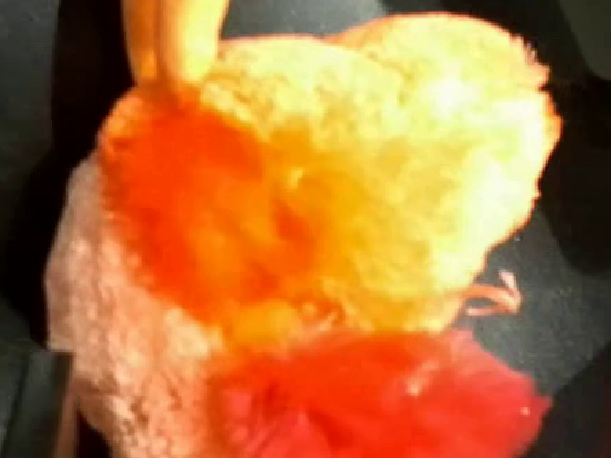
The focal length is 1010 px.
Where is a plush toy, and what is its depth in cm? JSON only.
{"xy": [306, 180], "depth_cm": 16.6}
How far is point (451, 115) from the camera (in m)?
0.168
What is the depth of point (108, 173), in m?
0.184
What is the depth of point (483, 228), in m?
0.170
